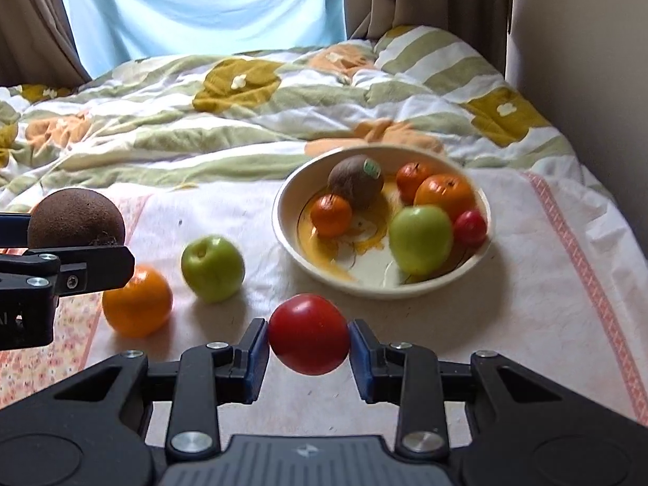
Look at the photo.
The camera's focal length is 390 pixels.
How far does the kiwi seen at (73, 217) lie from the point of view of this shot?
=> About 15.0 centimetres.
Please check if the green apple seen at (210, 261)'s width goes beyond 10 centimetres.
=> No.
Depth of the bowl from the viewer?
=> About 32.9 centimetres.
